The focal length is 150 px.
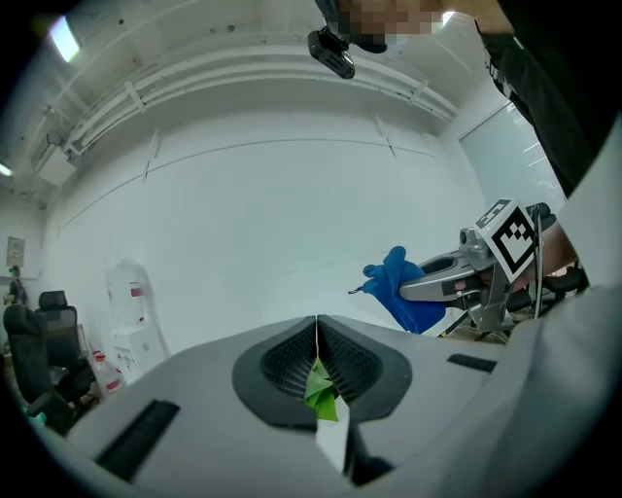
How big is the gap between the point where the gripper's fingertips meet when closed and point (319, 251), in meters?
0.880

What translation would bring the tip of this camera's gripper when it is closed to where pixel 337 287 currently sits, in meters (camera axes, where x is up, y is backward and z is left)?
(-0.215, -0.864, -0.161)

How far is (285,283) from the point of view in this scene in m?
0.919

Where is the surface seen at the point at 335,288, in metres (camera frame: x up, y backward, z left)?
(-0.274, -0.971, -0.155)

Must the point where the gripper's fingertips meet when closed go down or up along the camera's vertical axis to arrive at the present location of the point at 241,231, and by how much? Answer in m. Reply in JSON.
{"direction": "up", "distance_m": 0.161}

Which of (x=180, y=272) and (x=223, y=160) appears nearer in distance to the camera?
(x=180, y=272)

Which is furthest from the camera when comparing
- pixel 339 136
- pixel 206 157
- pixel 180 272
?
pixel 339 136

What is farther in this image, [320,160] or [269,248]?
[320,160]

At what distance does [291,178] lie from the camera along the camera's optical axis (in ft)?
3.372

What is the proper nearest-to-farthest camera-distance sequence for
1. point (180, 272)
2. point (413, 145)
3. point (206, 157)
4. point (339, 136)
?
point (180, 272), point (206, 157), point (339, 136), point (413, 145)

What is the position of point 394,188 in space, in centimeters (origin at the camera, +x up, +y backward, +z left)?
(55.0, -119.1, -74.3)

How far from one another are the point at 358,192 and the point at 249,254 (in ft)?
3.092

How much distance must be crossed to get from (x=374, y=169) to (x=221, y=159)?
1.312 metres

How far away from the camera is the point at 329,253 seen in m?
0.999

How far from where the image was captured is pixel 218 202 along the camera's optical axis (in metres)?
0.909

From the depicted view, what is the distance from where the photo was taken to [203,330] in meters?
0.775

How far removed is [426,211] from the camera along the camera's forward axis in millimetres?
1226

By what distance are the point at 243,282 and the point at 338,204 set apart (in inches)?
33.87

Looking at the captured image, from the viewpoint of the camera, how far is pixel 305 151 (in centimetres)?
108.5

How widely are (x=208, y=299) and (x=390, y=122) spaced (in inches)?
102.51

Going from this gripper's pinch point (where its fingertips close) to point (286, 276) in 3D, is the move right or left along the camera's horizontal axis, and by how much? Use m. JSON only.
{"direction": "left", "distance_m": 0.181}

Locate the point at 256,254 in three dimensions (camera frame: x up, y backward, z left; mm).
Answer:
(-40, -914, 369)

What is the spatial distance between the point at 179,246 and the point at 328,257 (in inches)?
41.58

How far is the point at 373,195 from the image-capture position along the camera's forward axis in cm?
113.4

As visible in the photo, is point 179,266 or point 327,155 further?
point 327,155

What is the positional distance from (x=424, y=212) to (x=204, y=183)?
1.939 metres

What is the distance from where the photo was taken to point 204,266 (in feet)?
2.757
